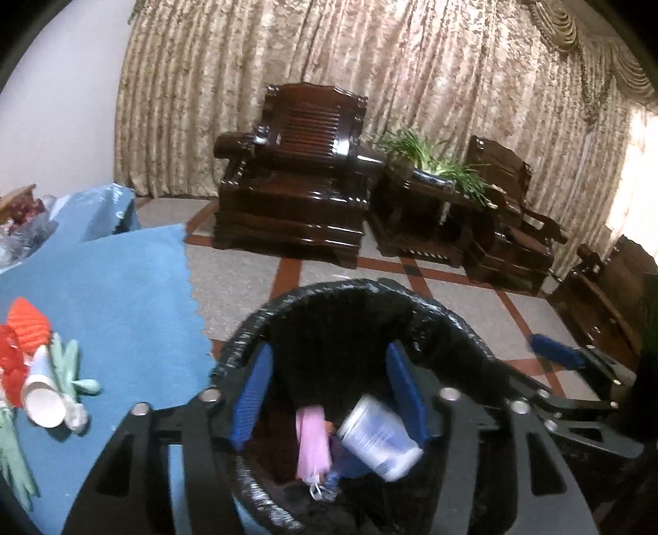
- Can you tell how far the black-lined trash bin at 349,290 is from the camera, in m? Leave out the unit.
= 0.34
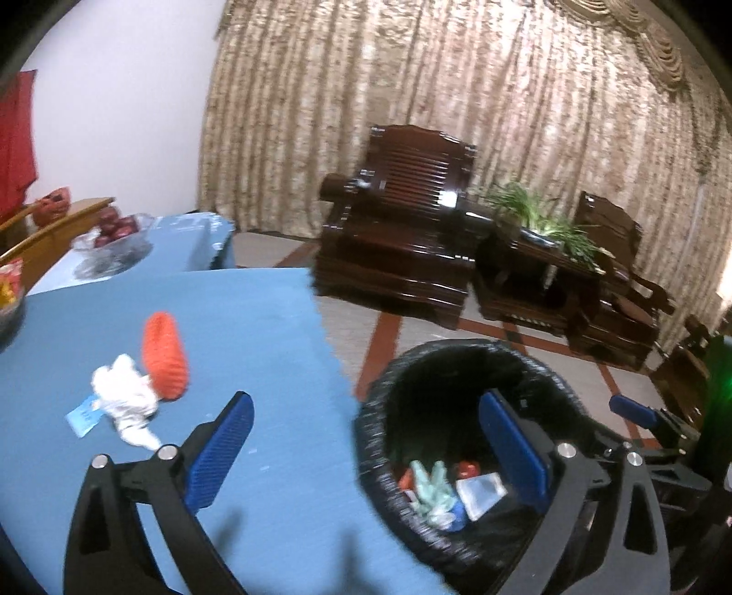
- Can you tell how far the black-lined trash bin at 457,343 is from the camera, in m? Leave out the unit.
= 0.41
